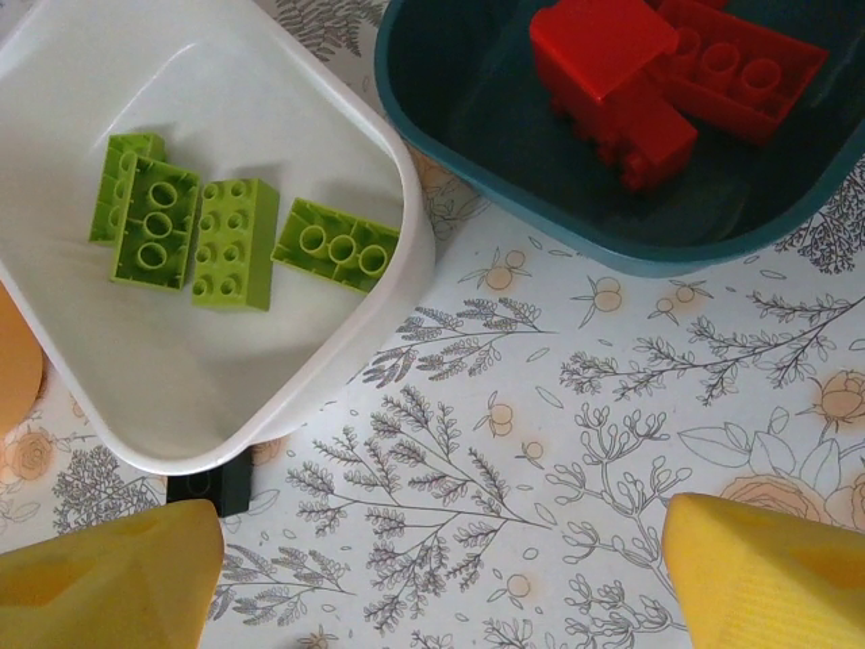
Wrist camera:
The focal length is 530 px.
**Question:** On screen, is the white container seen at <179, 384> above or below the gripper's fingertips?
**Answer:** above

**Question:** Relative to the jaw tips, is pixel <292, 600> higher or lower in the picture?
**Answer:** lower

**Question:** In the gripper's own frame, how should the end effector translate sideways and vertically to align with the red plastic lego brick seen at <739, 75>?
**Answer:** right: 4.6 inches, up: 2.9 inches

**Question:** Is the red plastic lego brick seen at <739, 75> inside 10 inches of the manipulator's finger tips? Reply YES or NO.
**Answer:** YES

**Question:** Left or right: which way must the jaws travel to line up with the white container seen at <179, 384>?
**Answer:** left

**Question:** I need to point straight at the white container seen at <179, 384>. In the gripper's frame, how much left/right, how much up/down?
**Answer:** left: 4.9 inches, down: 2.5 inches

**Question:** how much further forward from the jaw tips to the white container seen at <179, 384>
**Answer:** 5.9 inches

